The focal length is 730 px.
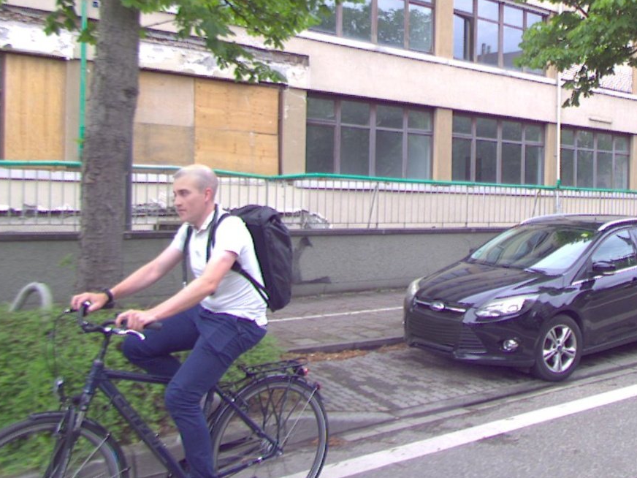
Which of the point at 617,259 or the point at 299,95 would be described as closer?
the point at 617,259

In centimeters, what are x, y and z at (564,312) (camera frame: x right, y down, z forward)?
(243, 70, 694)

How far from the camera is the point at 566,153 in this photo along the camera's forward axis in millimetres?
33829

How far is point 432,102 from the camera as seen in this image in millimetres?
23814

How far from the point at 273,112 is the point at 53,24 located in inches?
544

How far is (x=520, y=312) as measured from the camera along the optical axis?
6.57 meters

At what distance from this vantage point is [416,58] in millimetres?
23358

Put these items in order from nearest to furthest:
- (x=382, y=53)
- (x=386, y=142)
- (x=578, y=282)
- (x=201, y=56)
1. (x=578, y=282)
2. (x=201, y=56)
3. (x=382, y=53)
4. (x=386, y=142)

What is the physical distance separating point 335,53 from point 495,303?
1624 cm

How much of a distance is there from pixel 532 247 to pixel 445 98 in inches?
637

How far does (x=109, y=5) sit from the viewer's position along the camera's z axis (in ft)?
17.4

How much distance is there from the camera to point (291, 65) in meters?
21.1

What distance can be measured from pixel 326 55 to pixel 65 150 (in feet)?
25.7

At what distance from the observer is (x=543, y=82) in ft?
87.8

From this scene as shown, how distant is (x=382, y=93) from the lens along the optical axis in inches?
893

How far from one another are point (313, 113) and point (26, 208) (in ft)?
35.5

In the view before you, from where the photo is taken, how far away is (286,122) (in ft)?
69.0

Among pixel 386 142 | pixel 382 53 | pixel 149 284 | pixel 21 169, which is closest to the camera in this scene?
pixel 149 284

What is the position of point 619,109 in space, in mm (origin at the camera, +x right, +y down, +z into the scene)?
(12858, -5275, 29436)

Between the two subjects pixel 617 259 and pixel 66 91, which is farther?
pixel 66 91

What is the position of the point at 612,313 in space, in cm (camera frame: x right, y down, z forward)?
(299, 73, 710)

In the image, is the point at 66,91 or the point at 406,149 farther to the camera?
the point at 406,149

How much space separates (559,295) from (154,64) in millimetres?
14546
